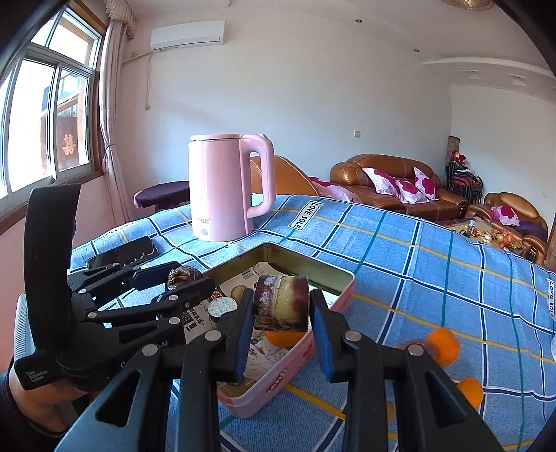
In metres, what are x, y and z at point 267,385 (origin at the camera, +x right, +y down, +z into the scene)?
(-0.010, 0.108, 0.130)

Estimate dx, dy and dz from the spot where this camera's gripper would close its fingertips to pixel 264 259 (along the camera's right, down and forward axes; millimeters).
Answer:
(-27, -4, 204)

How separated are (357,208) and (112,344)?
0.459 metres

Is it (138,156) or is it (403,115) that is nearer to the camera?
(138,156)

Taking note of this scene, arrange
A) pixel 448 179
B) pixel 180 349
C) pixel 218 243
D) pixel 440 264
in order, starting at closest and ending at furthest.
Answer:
pixel 180 349
pixel 440 264
pixel 218 243
pixel 448 179

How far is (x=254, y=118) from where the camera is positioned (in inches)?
79.59

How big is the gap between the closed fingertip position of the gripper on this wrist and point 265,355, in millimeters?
104

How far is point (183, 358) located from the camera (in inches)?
2.43

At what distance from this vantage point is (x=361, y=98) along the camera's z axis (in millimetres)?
2211

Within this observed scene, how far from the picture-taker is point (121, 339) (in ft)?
0.268

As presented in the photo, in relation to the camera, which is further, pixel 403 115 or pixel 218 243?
pixel 403 115

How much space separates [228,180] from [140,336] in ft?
1.103

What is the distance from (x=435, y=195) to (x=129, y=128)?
3901 millimetres

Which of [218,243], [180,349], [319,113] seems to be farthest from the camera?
[319,113]

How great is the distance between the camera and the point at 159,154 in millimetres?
1864

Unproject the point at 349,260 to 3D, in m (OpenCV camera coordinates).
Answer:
(0.116, 0.036, 0.343)

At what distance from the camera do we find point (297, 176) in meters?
1.205

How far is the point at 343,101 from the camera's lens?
2180 millimetres

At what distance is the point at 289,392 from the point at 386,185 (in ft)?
7.491

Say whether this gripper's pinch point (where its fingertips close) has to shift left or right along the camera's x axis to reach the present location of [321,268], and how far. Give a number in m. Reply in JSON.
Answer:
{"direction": "right", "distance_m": 0.053}

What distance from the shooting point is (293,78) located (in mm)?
1917

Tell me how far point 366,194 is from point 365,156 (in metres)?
0.817

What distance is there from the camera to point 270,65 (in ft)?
5.852

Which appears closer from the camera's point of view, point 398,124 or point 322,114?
point 322,114

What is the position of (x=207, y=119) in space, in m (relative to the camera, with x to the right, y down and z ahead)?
(-0.758, -1.247, 1.882)

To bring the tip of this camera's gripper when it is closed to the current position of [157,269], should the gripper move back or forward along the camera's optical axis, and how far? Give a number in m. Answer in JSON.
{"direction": "forward", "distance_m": 0.045}

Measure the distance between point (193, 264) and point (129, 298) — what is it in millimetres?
125
